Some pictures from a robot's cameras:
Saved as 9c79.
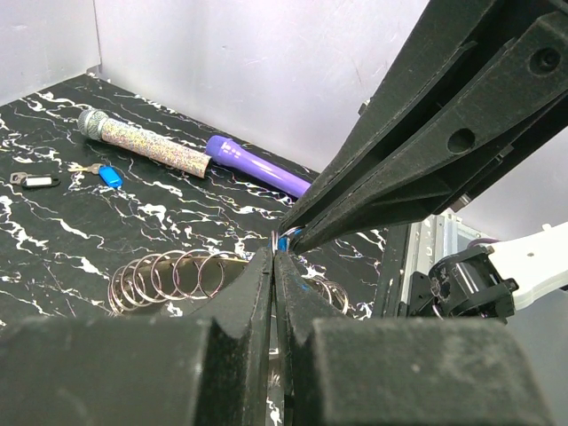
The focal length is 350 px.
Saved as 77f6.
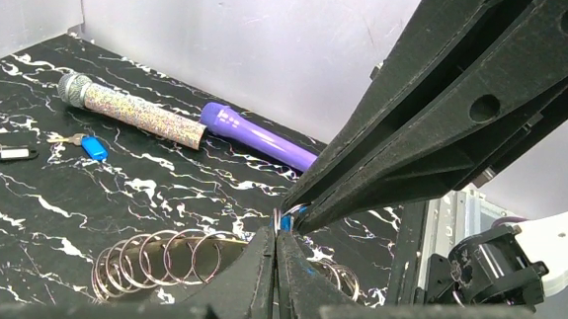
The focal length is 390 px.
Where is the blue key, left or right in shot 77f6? Left.
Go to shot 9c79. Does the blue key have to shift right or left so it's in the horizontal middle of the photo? Right.
